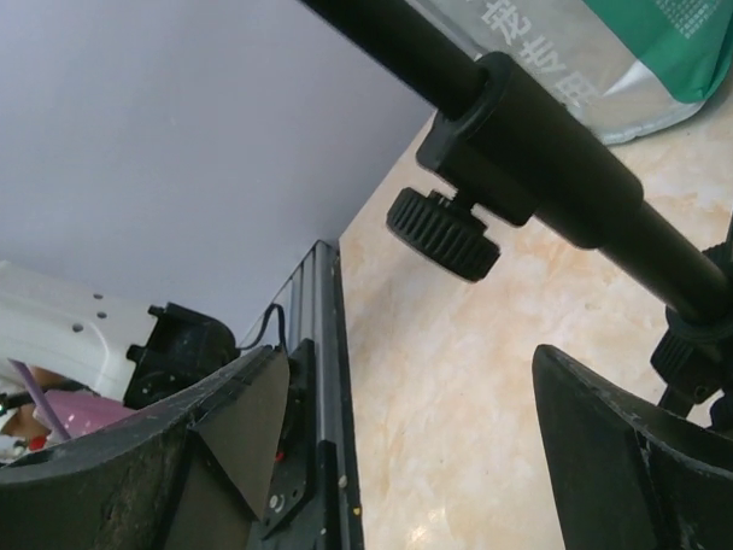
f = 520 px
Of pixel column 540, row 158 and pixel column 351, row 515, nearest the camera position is pixel column 540, row 158.
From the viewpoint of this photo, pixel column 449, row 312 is 14.4 in away.
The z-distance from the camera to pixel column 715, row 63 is 9.3 in.
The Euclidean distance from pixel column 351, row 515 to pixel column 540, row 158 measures 12.7 in.
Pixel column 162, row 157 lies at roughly 26.4 in from the camera.
